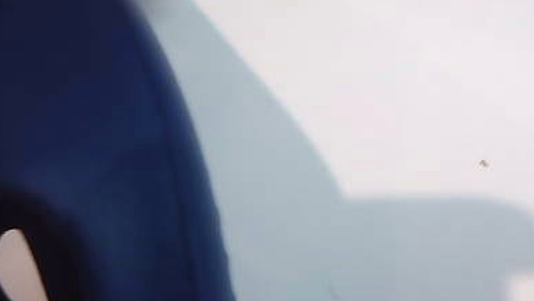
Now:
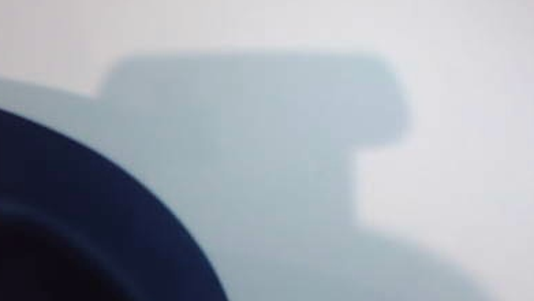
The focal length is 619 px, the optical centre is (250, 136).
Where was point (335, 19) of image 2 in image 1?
out of view
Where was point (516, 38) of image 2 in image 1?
out of view
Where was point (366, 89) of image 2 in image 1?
out of view
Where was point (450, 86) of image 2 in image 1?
out of view
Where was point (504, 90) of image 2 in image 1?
out of view
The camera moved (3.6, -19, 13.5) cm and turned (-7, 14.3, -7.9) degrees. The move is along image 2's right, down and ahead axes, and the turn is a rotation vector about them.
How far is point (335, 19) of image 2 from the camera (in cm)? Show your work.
Same point in image 1: out of view, so can't triangulate
Depth ≈ 17.9 cm
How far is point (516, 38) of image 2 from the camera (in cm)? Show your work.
Same point in image 1: out of view, so can't triangulate
Depth ≈ 17.5 cm
